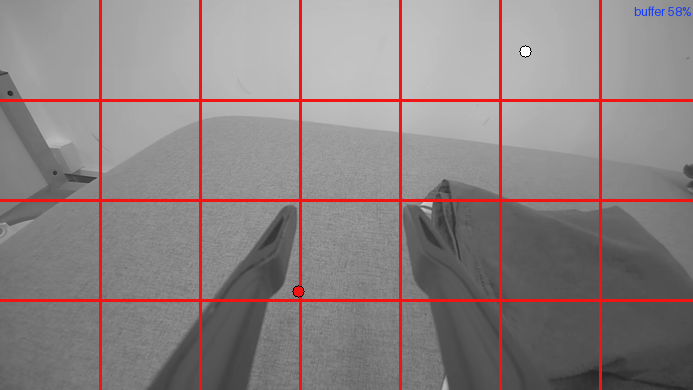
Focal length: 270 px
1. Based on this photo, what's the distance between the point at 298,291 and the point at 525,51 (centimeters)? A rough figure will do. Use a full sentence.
The distance of the point at 298,291 from the point at 525,51 is about 65 cm.
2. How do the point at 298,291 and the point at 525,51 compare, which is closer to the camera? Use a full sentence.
Of the point at 298,291 and the point at 525,51, nearest the camera position is the point at 298,291.
